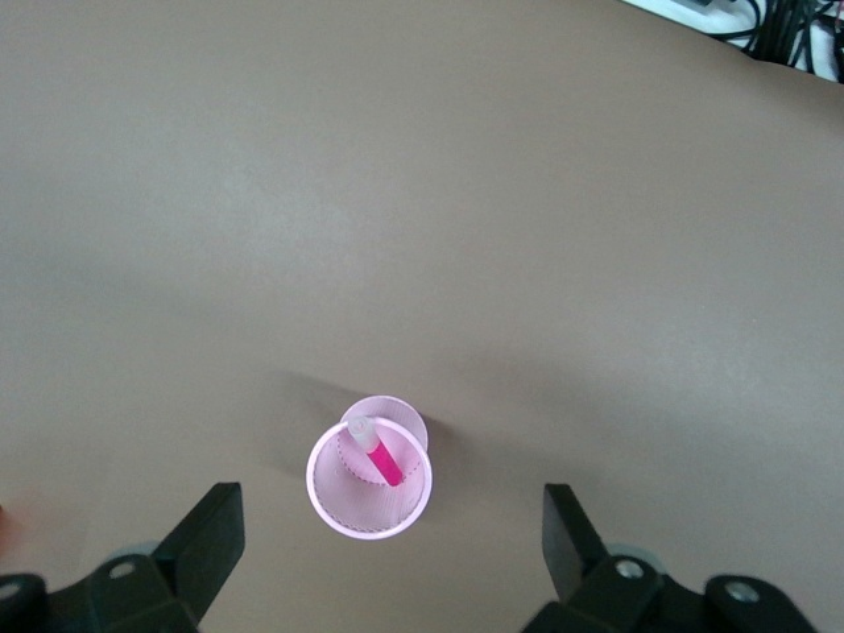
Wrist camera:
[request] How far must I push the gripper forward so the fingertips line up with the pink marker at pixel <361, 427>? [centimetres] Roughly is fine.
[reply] Looks like 18 centimetres.
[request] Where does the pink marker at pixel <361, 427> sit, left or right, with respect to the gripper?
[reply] That's left.
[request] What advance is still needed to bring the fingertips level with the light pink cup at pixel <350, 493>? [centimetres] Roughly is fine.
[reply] Something like 25 centimetres.
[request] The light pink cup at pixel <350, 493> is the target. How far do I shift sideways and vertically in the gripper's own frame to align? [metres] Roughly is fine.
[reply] Move the gripper 0.05 metres left and 0.10 metres down.
